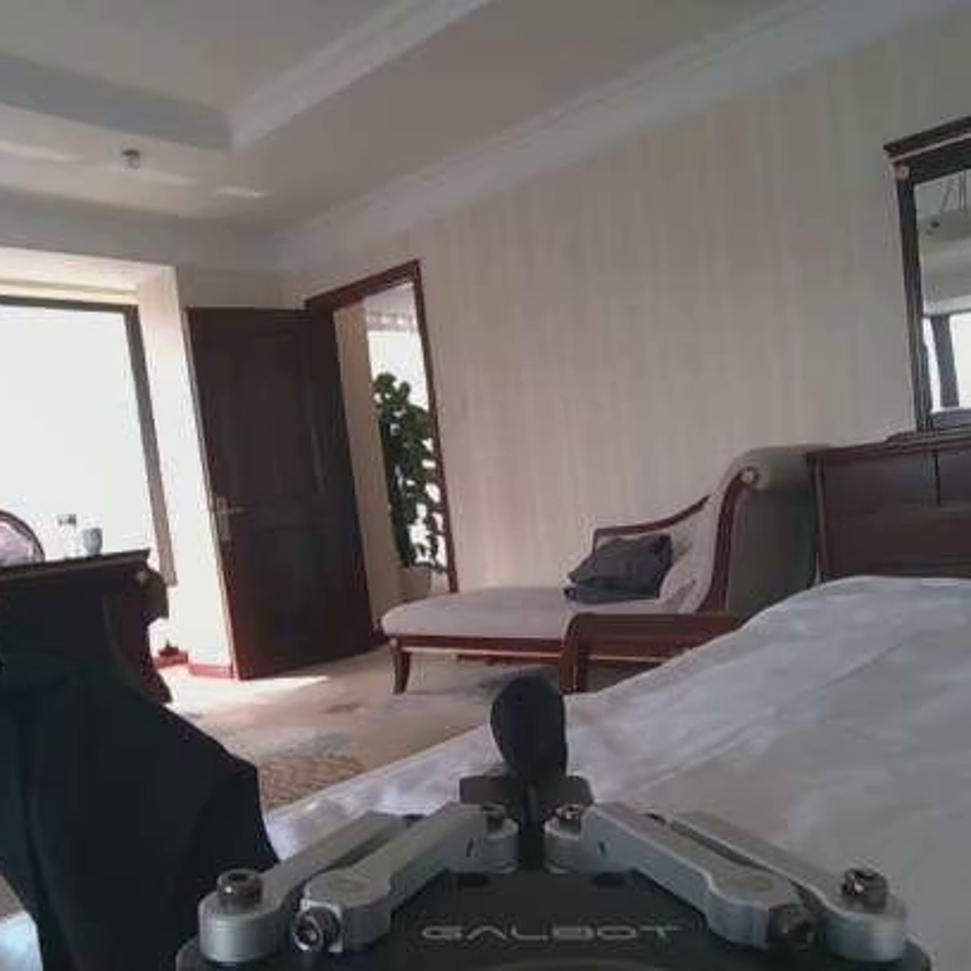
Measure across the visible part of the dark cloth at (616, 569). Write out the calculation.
Physical size ≈ 39.6 cm
Endpoints: (570, 575), (669, 564)
Apparent size = √((669 − 570)² + (575 − 564)²) = 100 px
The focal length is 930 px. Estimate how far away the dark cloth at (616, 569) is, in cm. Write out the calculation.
Distance from the camera = focal length × physical size ÷ apparent size = 930 × 39.6 ÷ 100 = 368.3 cm
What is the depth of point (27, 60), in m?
3.344
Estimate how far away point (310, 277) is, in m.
5.356
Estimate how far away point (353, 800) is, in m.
0.804
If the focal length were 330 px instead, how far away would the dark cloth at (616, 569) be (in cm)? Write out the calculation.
Distance from the camera = focal length × physical size ÷ apparent size = 330 × 39.6 ÷ 100 = 130.7 cm
